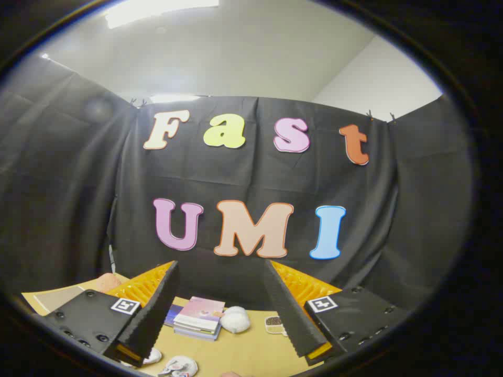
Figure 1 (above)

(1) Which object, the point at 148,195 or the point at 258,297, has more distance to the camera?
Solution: The point at 148,195.
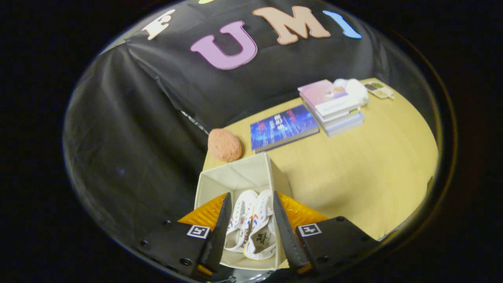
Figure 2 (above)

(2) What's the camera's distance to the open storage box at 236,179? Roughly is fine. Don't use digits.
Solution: Thirty-three centimetres.
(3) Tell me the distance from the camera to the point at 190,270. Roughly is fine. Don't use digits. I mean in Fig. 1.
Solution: Seventy-seven centimetres.
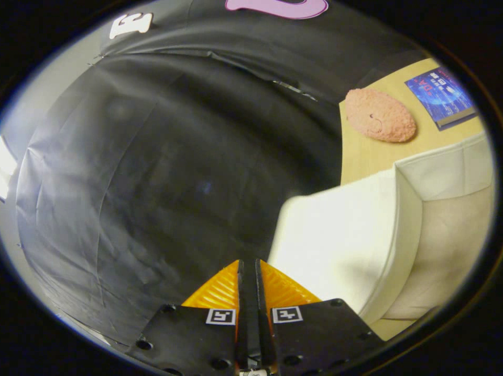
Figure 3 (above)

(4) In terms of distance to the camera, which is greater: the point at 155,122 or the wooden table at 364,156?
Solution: The point at 155,122.
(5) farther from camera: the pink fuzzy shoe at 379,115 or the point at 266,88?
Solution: The point at 266,88.
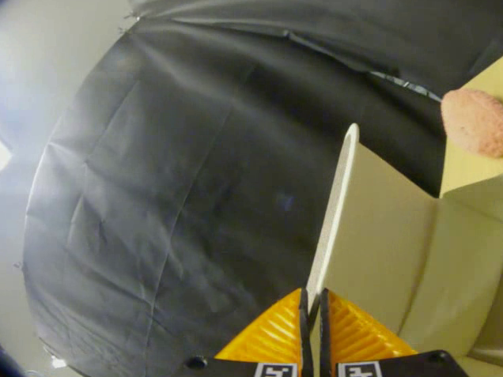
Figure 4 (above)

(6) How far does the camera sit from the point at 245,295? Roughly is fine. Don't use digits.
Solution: Sixty-one centimetres.
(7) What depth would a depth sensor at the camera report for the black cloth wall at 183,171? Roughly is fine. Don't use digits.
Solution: Seventy centimetres.
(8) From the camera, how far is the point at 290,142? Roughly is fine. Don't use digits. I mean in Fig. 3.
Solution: Fifty-five centimetres.
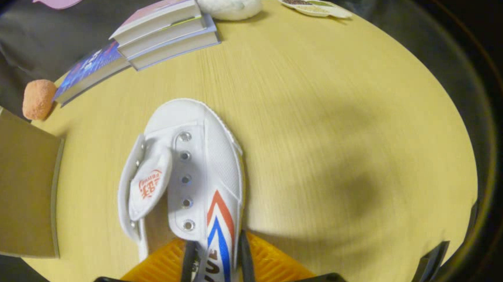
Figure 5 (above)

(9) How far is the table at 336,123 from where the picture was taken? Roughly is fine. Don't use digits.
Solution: Eighteen centimetres.
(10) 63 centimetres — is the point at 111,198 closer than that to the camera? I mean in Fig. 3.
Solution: Yep.
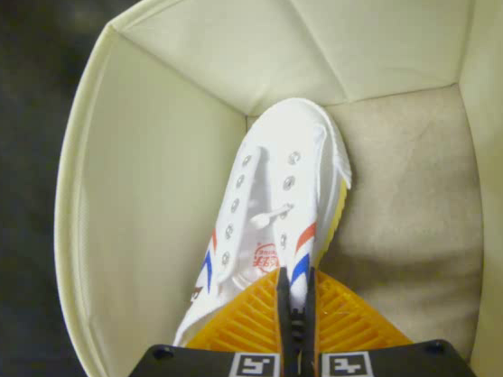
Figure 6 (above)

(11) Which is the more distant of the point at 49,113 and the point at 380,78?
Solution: The point at 49,113.
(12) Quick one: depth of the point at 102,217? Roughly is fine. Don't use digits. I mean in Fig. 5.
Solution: Seventeen centimetres.
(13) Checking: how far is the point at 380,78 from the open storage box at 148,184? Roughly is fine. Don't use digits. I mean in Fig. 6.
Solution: Seventeen centimetres.
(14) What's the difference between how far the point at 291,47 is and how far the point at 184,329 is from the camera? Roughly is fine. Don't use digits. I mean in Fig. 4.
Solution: Twelve centimetres.
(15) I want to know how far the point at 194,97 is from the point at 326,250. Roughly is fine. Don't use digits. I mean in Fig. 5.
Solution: Twenty-four centimetres.
